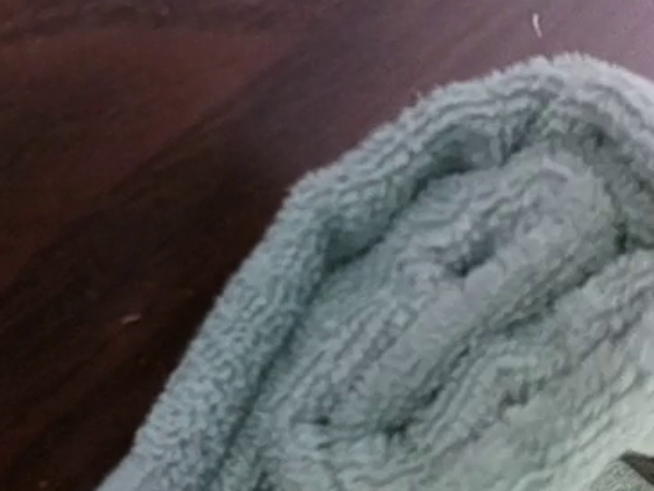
From the look of it, the rolled bulk at pixel (513,312) is six centimetres from the camera.
From the look of it, the spot at pixel (327,318) is eight centimetres from the camera.
From the look of it, the spot at pixel (110,13) is seven centimetres from the camera.
From the look of it, the spot at pixel (477,129) is seven centimetres from the camera.
